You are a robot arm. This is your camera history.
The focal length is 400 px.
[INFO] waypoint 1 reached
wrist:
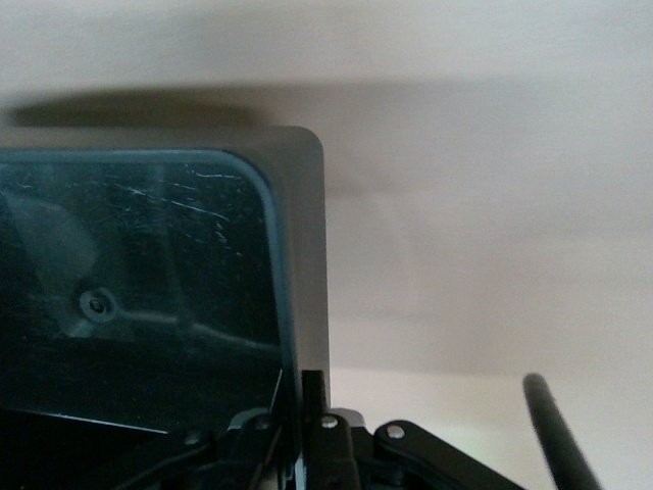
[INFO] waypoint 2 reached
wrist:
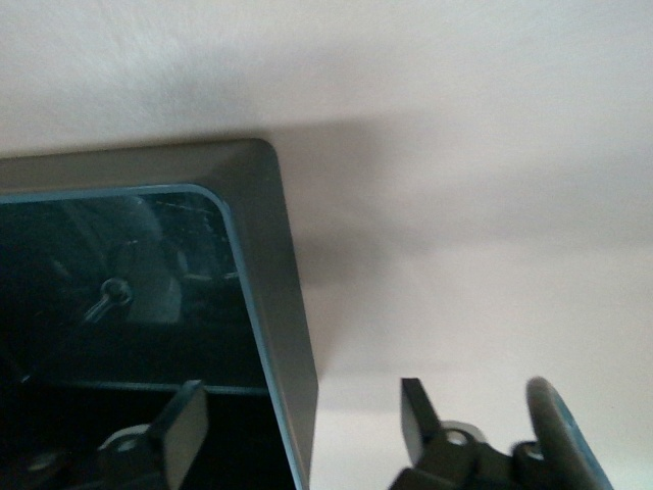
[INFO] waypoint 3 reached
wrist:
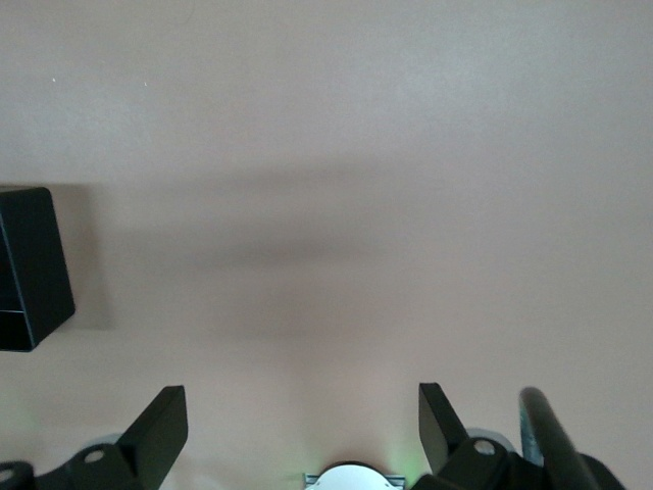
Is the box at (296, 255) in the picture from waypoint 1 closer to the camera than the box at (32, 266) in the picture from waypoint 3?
yes
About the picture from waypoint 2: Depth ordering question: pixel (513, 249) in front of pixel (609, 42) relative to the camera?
no
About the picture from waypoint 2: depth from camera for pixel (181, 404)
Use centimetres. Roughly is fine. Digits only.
13
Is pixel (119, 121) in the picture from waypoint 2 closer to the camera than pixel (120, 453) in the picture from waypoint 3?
no
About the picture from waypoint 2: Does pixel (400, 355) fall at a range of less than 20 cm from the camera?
no
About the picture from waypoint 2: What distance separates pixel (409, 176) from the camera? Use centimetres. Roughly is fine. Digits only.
24
